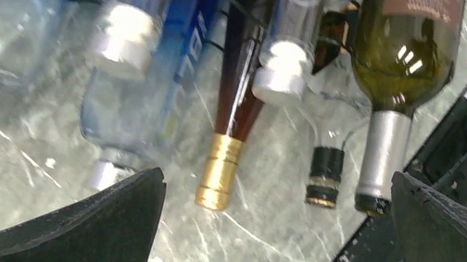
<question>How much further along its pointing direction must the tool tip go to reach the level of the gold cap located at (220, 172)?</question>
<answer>10.5 centimetres forward.</answer>
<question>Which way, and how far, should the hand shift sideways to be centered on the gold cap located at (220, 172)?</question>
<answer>Roughly 5.6 centimetres left for the gold cap located at (220, 172).</answer>
